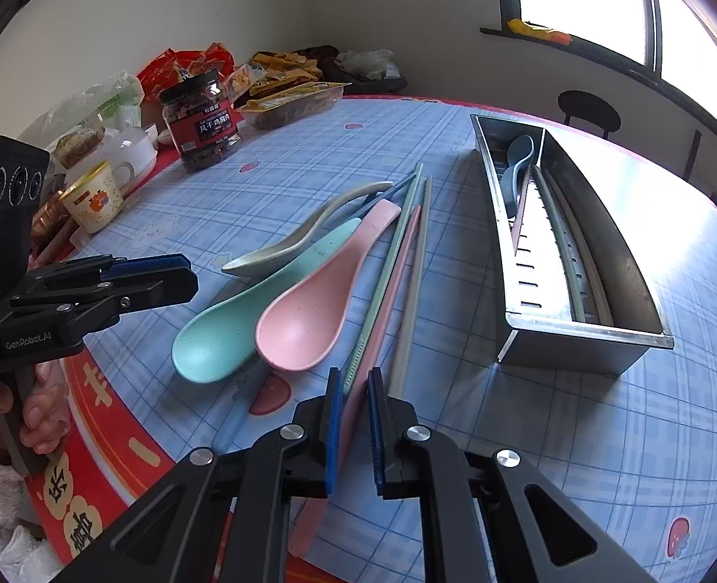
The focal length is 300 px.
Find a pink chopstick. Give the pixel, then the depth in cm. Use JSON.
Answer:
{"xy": [393, 288], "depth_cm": 16.4}

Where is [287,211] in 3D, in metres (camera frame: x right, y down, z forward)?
(-0.059, -0.067, 0.238)

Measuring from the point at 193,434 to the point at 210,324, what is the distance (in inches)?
2.32

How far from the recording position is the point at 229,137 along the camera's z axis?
1.160 feet

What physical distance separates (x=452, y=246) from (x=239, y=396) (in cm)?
15.6

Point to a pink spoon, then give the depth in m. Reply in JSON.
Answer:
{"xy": [302, 327], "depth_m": 0.139}

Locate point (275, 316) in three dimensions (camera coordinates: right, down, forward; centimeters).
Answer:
(-3.9, 1.2, 13.5)

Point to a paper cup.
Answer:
(94, 199)

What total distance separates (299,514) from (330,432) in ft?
0.175

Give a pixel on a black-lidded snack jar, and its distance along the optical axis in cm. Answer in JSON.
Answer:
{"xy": [204, 120], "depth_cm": 31.0}

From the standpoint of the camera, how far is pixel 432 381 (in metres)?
0.129

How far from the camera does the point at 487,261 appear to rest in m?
0.175

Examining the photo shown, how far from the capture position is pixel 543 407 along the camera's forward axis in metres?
0.111

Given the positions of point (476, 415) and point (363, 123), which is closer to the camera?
point (476, 415)

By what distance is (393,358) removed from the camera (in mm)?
139

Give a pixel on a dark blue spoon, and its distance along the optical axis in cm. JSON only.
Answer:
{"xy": [518, 159], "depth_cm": 24.3}

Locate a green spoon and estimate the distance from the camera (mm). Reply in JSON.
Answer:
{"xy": [221, 337], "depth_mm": 137}

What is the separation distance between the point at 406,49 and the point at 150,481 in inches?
54.99

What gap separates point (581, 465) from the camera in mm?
87

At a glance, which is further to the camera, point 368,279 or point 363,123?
point 363,123

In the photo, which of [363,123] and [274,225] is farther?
[363,123]

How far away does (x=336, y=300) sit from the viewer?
0.154 metres

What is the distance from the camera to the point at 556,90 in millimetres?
743
